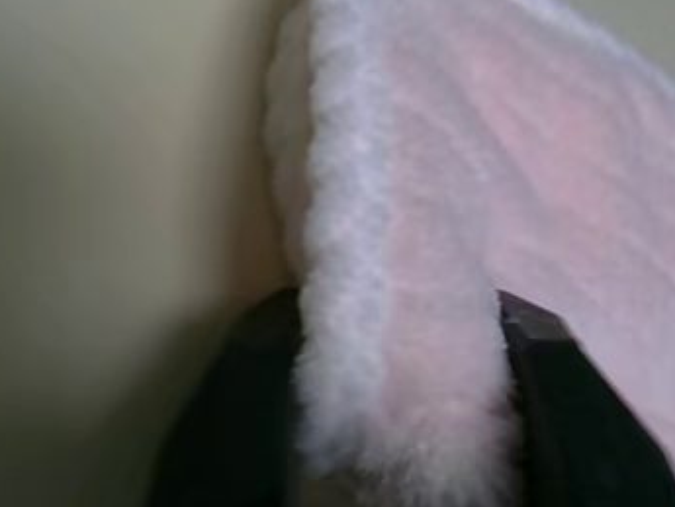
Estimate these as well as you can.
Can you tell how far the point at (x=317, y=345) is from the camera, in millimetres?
90
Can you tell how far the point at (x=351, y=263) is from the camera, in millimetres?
94
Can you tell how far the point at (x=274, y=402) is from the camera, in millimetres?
85
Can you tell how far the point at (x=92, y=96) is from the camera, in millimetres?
121
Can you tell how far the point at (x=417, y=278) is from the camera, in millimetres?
98
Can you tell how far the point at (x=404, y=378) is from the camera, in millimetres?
92
